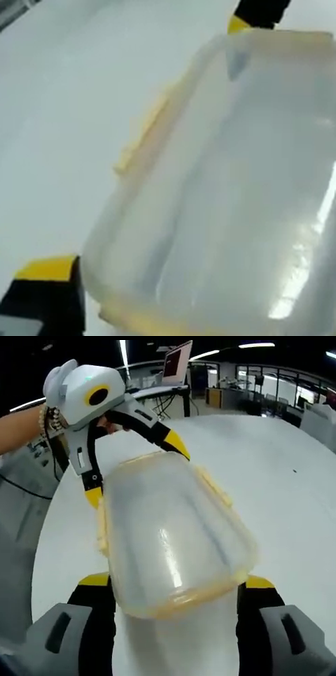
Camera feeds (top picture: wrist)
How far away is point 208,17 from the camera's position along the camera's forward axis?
1.132ft

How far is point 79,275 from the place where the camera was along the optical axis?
0.357 ft

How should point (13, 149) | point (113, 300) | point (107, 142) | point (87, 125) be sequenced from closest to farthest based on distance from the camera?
point (113, 300) → point (107, 142) → point (87, 125) → point (13, 149)

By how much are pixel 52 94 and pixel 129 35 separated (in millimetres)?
138

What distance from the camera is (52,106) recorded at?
0.334 meters

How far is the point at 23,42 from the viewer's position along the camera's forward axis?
0.568 metres

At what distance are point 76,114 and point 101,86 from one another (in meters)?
0.047

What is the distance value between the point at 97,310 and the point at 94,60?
0.314 metres

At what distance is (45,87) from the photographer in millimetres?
374

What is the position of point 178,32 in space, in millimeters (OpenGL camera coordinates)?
(10, 174, -342)

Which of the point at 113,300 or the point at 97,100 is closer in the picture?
the point at 113,300

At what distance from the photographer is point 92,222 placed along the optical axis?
21.6cm

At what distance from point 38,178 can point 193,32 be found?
250 millimetres

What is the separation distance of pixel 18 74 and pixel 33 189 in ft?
0.992

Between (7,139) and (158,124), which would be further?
(7,139)

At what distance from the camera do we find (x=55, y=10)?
65.5cm

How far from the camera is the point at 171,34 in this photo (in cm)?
34.3

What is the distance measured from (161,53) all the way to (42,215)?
222 millimetres

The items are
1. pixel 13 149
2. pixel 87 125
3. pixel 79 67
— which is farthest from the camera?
pixel 79 67

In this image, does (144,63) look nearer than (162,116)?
No

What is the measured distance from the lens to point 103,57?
0.365m

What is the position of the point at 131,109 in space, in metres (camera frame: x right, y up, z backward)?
(-0.037, 0.056, -0.277)

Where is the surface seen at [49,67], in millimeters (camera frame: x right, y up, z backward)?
(-195, 151, -412)
